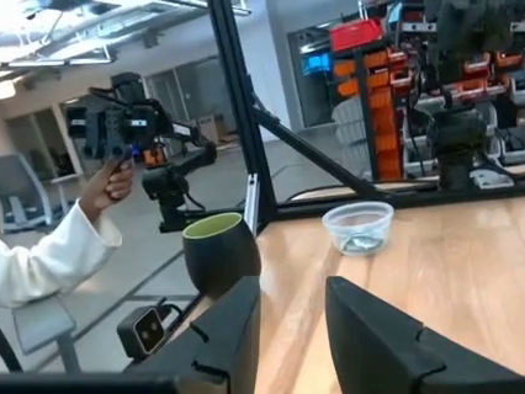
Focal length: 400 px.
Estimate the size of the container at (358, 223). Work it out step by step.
Physical size ≈ 8.9 cm
Edge pixels: (328, 229), (390, 229)
Size in the image = 390 - 328 = 62 px
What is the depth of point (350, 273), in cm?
54.0
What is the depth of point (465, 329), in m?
0.38
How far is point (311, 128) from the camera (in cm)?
514.3
